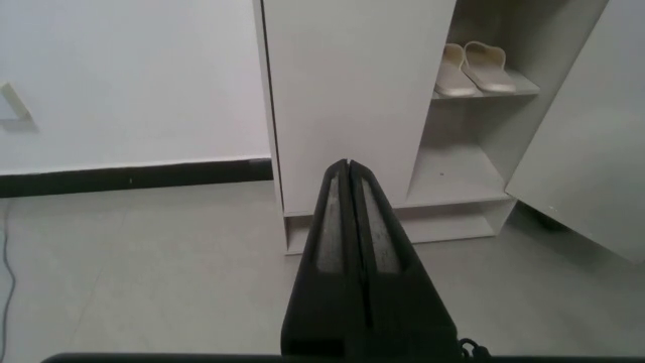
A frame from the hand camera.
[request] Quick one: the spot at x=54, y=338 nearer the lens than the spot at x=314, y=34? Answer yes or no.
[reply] no
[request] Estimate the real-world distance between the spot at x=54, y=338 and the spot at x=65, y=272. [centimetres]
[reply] 14.4
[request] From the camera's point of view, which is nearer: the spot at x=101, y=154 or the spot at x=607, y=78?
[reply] spot at x=607, y=78
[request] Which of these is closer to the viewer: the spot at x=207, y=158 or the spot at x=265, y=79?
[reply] spot at x=265, y=79
